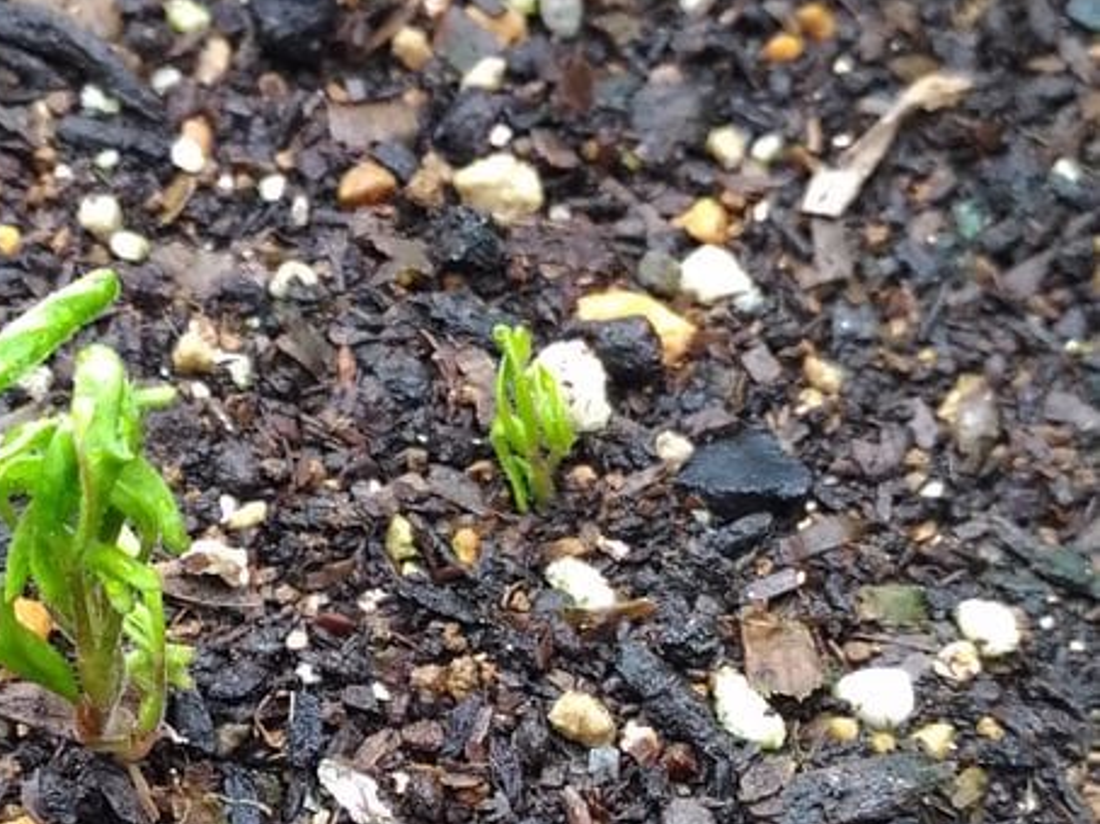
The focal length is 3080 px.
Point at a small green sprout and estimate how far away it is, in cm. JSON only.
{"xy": [71, 531], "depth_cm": 28.5}
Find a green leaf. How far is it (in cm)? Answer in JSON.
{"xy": [27, 347], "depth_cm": 27.4}
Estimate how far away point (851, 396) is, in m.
0.347
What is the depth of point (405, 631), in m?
0.323
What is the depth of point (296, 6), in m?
0.362
